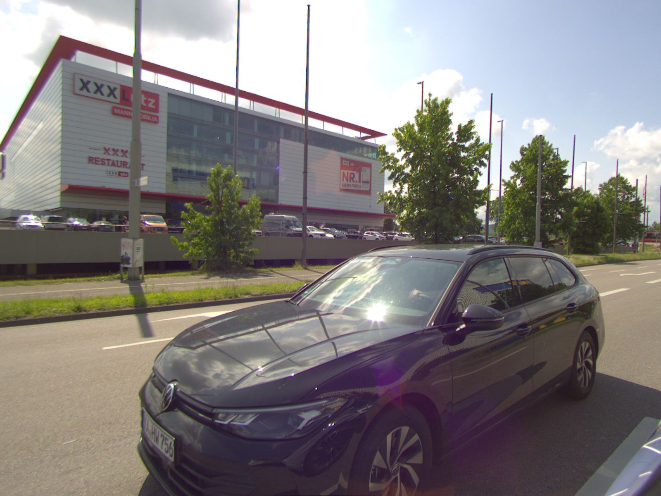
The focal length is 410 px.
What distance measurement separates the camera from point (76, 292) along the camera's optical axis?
1029 centimetres

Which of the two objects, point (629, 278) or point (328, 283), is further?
point (629, 278)

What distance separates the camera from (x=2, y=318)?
739cm

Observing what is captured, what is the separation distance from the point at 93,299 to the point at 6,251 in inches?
366

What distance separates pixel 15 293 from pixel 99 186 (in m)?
62.4

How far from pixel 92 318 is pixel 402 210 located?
21229 millimetres

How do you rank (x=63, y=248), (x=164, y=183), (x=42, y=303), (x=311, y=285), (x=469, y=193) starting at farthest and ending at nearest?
1. (x=164, y=183)
2. (x=469, y=193)
3. (x=63, y=248)
4. (x=42, y=303)
5. (x=311, y=285)

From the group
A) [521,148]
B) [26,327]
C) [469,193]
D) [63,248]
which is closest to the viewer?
[26,327]

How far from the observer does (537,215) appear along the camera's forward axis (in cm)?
3590

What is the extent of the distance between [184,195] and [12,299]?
206ft

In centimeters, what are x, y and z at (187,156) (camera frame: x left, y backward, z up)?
(2595, -7393, 1604)

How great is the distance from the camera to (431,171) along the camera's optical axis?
25350 millimetres

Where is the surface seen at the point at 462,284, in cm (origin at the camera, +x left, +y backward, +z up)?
(-112, -350, -30)

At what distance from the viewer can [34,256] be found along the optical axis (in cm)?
1592

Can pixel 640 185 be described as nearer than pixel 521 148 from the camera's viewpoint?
No

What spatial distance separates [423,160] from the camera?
26.5m

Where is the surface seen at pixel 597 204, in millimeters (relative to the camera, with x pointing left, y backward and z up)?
(-28573, -44038, 4469)

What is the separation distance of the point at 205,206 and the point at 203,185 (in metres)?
0.85

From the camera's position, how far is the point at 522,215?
35502 mm

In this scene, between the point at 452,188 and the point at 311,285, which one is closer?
the point at 311,285

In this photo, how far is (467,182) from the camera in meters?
23.2

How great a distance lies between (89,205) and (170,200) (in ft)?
40.6

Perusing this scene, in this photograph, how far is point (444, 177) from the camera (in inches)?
1032
